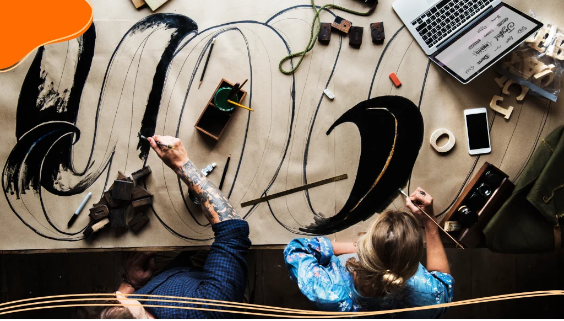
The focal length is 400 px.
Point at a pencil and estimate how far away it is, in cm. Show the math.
Position in the image: (206, 62)
Edges: (198, 87), (214, 38)
Span in the image = √((214 − 198)² + (87 − 38)²) = 52 px
True span ≈ 15.3 cm
Distance from the camera = focal length × true span ÷ span in the image = 400 × 15.3 ÷ 52 = 117.7 cm
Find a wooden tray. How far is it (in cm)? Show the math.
Position in the image: (216, 116)
Edges: (205, 134), (233, 84)
Span in the image = √((233 − 205)² + (134 − 84)²) = 57 px
True span ≈ 16.8 cm
Distance from the camera = focal length × true span ÷ span in the image = 400 × 16.8 ÷ 57 = 117.9 cm
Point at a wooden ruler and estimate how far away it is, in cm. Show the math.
Position in the image: (292, 191)
Edges: (240, 206), (346, 175)
Span in the image = √((346 − 240)² + (206 − 175)²) = 110 px
True span ≈ 32.4 cm
Distance from the camera = focal length × true span ÷ span in the image = 400 × 32.4 ÷ 110 = 117.8 cm
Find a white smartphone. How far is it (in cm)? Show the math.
Position in the image: (477, 131)
Edges: (475, 108), (480, 153)
Span in the image = √((480 − 475)² + (153 − 108)²) = 45 px
True span ≈ 13.5 cm
Distance from the camera = focal length × true span ÷ span in the image = 400 × 13.5 ÷ 45 = 120.0 cm
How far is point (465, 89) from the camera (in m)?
1.19
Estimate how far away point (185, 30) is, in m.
1.17
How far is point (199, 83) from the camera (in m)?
1.17
